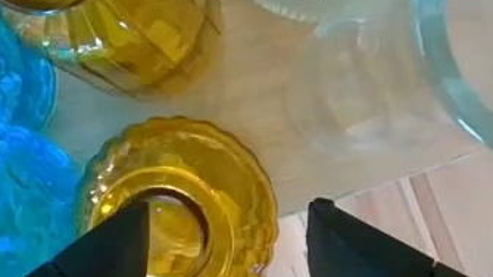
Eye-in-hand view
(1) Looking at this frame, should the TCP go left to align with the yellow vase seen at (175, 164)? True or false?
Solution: true
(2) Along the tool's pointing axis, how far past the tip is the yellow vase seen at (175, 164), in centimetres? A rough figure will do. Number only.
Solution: 2
